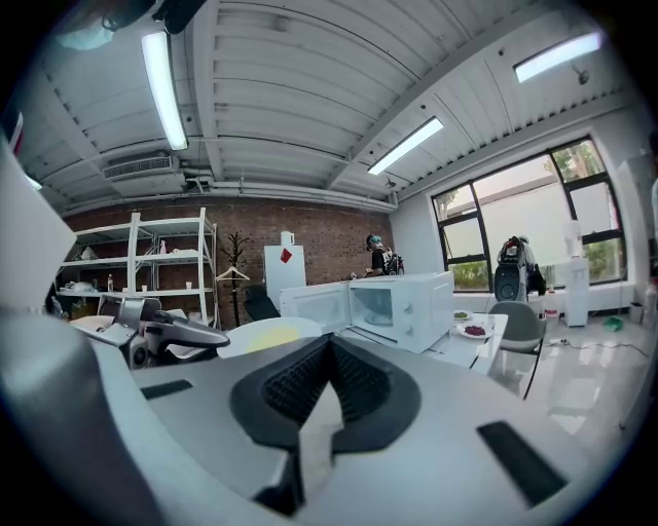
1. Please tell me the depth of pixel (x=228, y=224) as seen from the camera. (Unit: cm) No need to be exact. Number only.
216
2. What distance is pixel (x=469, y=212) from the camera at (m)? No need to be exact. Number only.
2.23
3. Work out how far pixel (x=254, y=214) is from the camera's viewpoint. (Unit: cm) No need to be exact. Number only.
235
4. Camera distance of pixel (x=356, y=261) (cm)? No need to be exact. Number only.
305
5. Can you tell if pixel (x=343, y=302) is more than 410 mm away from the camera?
Yes.
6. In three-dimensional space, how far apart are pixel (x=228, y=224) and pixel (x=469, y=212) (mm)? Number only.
4195
